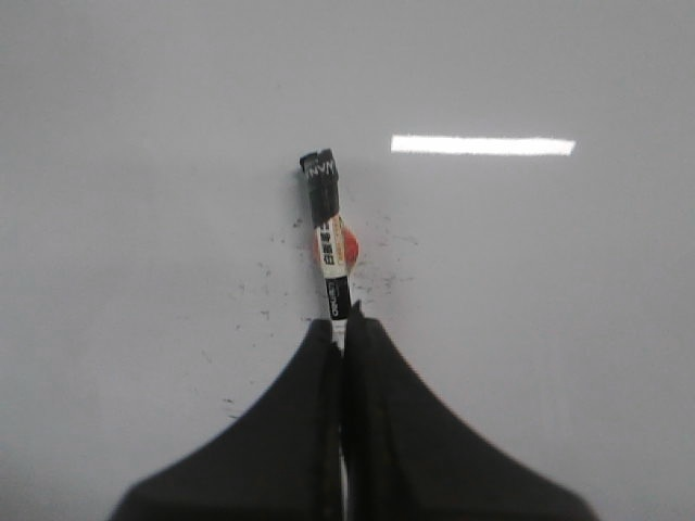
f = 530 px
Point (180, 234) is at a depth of 0.353 metres.
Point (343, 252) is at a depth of 0.333 metres.
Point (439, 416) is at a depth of 0.075 metres.
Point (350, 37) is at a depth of 0.331 metres.
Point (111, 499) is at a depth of 0.380 metres.
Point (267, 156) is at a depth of 0.344 metres.
